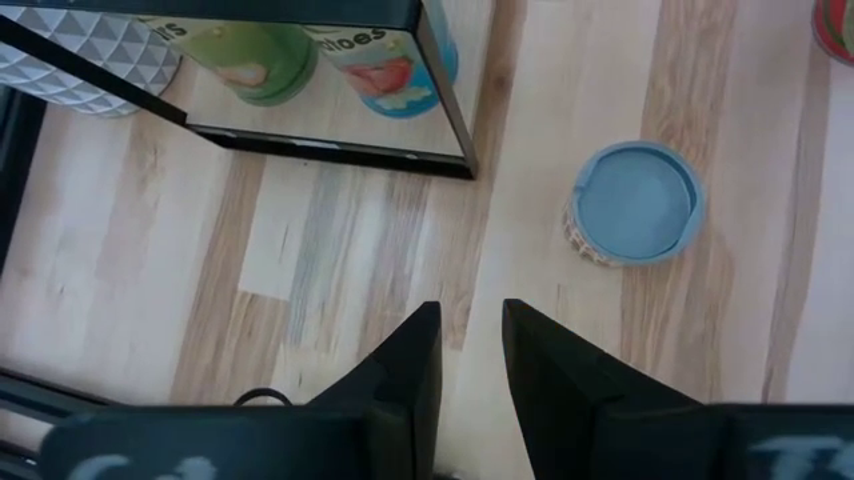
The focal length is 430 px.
Distance of the blue-topped can at (635, 208) from the lens?
(A) 416 mm (B) 754 mm (C) 230 mm
-> (C)
Sideways distance, fingertips to the blue-topped can at (635, 208)?
(A) right: 98 mm (B) left: 98 mm
-> (A)
